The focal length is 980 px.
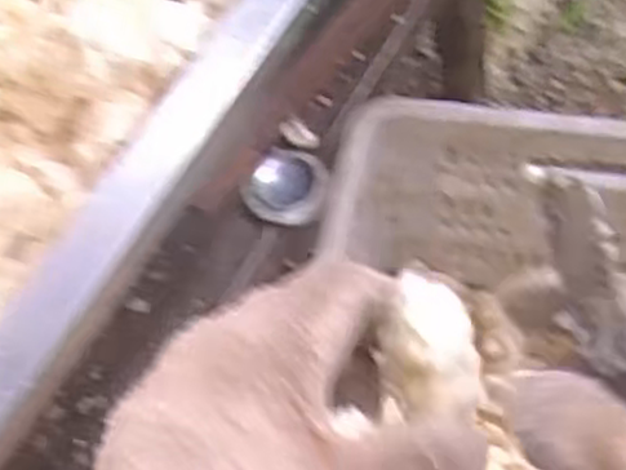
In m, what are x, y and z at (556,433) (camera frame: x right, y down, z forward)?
(0.067, 0.054, 0.268)

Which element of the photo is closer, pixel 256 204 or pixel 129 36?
pixel 129 36

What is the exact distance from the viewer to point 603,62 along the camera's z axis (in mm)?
1061

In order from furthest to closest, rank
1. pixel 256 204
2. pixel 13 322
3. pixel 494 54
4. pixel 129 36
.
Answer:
pixel 494 54 > pixel 256 204 > pixel 129 36 > pixel 13 322

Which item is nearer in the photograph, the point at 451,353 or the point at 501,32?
the point at 451,353

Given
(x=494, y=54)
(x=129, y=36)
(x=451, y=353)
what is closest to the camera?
(x=451, y=353)

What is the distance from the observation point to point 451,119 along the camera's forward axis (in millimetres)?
712

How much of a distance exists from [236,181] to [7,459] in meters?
0.312

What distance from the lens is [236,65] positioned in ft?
1.690

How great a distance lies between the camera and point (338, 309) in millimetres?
305

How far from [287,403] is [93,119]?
280 millimetres

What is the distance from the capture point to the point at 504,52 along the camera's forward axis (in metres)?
1.068

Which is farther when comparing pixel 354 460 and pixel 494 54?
pixel 494 54

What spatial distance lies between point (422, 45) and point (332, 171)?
1.299 ft

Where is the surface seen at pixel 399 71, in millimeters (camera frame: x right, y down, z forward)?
(93, -176, 1058)

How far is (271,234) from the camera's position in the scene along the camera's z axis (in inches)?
28.03

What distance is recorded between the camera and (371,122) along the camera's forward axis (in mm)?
715

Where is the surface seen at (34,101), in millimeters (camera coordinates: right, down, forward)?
(-150, -72, 530)

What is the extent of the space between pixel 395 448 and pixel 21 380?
21.2 centimetres

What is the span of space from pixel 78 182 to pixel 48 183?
0.018m

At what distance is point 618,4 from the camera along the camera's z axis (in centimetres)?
109.6

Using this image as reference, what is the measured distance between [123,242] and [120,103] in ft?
0.293

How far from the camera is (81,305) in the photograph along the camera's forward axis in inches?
17.61
